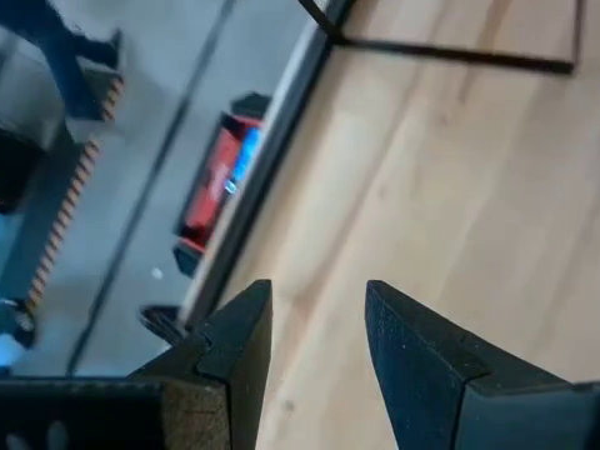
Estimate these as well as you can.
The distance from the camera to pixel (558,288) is 27 centimeters.
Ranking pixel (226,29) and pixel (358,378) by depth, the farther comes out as pixel (226,29).
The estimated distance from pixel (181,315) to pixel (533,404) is 40 centimeters.
